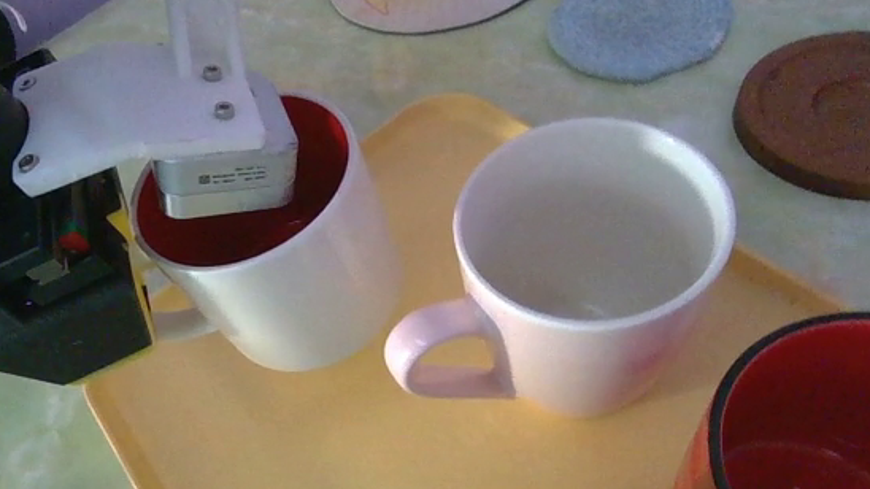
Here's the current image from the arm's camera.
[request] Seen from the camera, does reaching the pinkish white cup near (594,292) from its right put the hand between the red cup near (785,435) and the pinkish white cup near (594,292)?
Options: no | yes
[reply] yes
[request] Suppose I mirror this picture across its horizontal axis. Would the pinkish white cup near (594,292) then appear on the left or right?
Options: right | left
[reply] right
